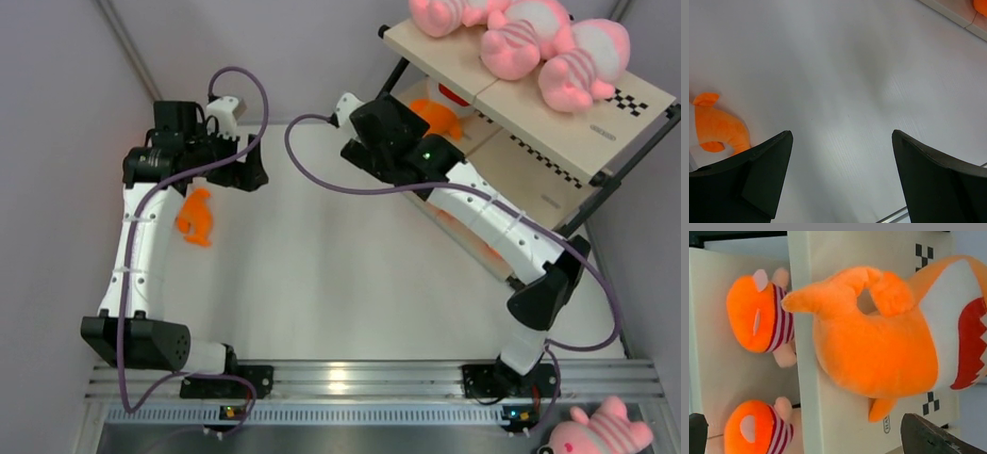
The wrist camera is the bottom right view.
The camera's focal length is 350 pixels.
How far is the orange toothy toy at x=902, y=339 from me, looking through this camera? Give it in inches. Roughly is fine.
The camera is 10 inches from the orange toothy toy at x=902, y=339.
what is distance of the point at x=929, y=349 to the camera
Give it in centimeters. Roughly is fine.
About 26 centimeters.
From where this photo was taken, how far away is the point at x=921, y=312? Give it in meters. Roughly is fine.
About 0.27 meters.
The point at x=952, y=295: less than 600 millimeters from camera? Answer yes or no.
Yes.
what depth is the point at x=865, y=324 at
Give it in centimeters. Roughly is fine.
Roughly 23 centimeters from the viewpoint.
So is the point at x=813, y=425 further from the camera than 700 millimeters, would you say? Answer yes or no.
No.
